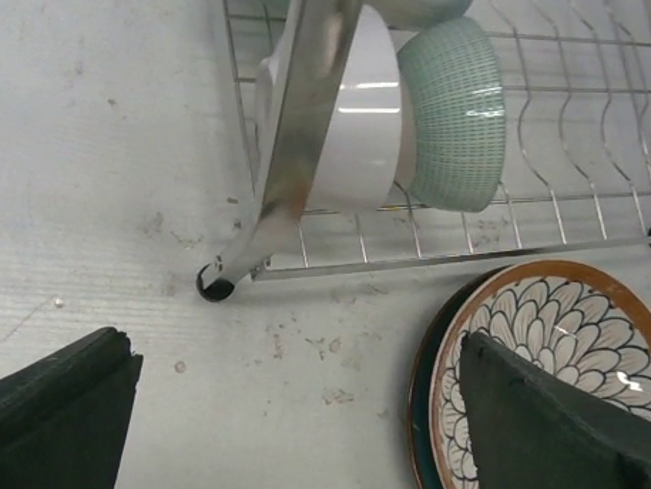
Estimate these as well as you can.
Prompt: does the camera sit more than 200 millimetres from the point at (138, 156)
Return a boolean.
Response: true

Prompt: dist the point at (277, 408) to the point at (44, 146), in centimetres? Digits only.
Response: 20.9

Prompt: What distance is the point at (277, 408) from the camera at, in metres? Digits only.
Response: 0.375

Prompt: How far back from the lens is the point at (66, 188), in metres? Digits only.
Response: 0.360

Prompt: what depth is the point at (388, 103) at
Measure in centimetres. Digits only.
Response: 28.8

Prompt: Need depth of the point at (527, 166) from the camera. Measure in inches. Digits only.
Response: 19.2

